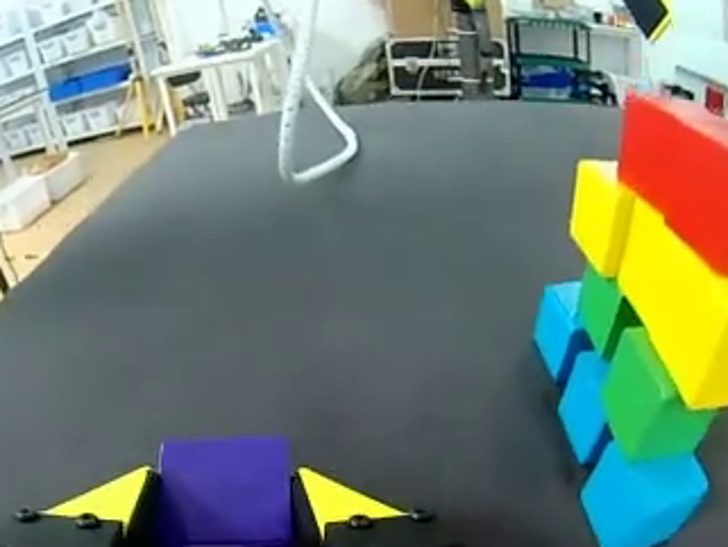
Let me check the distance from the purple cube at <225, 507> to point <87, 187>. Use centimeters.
332 centimeters

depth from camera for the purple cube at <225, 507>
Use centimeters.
9 centimeters

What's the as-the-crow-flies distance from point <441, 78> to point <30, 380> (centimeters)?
375 centimeters

